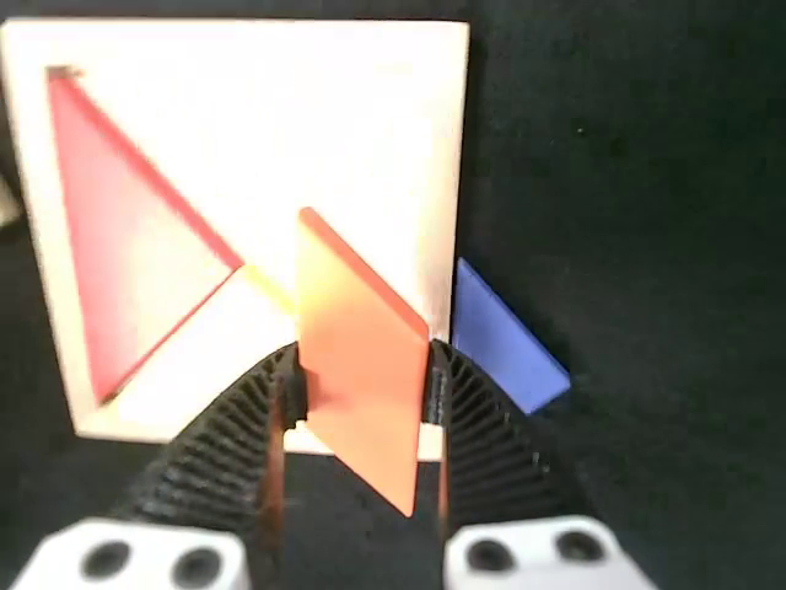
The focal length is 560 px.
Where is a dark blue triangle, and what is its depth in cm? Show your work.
Pixel: (489, 334)
Endpoints: (455, 299), (548, 400)
Size in the image = sqrt((548 - 455)^2 + (400 - 299)^2) = 137 px
Actual size ≈ 4.0 cm
Distance = focal length * actual size / size in the image = 560 * 4.0 / 137 = 16.4 cm
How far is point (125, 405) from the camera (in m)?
0.178
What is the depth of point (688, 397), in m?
0.160
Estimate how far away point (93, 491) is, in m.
0.198
